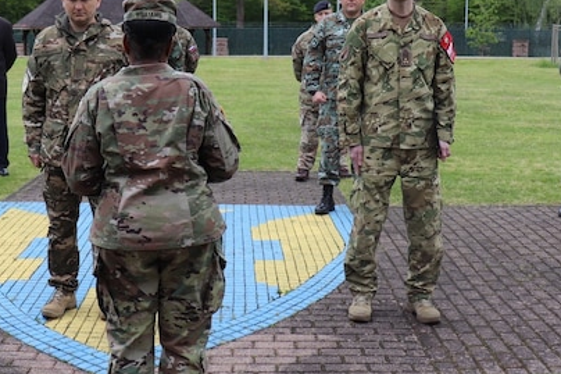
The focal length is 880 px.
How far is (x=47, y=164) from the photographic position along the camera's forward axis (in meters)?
5.79

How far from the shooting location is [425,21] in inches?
232

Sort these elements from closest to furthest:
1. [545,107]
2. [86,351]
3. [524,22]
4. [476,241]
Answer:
[86,351], [476,241], [545,107], [524,22]

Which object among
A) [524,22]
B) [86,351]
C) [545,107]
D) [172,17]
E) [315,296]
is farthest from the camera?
[524,22]

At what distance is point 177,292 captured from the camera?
12.8ft

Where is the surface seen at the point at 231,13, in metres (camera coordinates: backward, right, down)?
(-75.36, -4.26, -14.99)

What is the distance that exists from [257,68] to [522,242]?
1266 inches

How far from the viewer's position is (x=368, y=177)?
5991mm

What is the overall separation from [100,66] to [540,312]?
3.48m

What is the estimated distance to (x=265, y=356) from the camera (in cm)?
542

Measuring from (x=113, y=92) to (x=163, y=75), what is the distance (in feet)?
0.74

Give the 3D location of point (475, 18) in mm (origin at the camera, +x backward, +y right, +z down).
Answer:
(-66490, 14598, -12626)

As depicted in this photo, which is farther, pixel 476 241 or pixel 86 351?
pixel 476 241

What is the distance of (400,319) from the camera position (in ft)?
20.2

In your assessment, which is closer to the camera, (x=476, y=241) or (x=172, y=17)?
(x=172, y=17)

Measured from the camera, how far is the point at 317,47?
9.61 metres

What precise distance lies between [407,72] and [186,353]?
8.92 feet

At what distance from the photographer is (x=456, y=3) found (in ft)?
263

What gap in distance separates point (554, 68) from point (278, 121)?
26.5m

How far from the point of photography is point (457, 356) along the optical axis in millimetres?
5478

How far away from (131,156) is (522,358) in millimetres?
2957

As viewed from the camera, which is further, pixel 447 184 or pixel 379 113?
pixel 447 184

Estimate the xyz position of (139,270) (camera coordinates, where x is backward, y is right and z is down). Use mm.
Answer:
(-3813, -611, 360)
